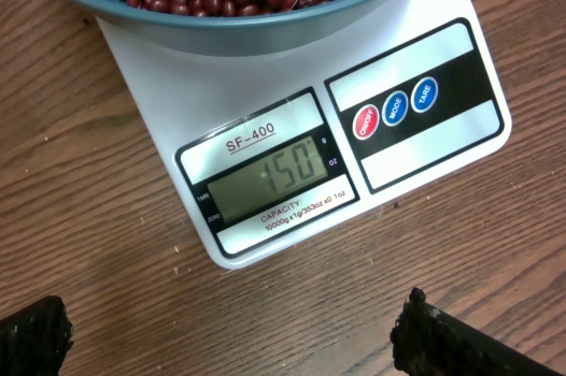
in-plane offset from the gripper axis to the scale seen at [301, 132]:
Right: 2.8 centimetres, then up: 2.8 centimetres
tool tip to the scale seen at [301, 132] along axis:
8.2 centimetres
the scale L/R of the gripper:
Right
